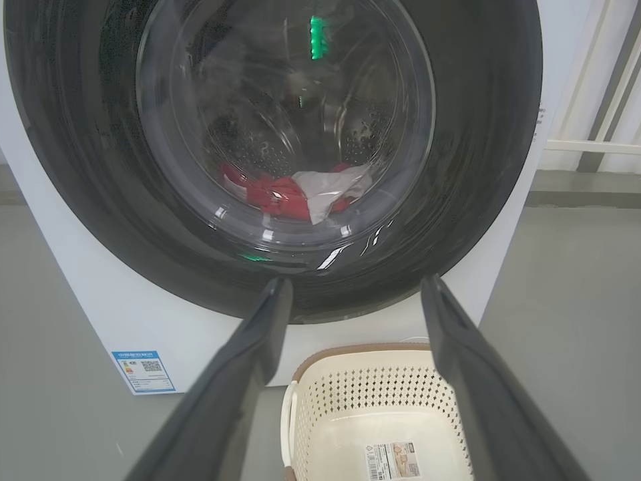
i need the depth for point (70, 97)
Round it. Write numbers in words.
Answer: Thirty-one centimetres.
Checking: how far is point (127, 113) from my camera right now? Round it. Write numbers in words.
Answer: Thirty-four centimetres.
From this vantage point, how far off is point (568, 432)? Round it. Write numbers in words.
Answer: Fifty-one centimetres.
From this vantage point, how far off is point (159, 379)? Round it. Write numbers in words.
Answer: Fifty-eight centimetres.
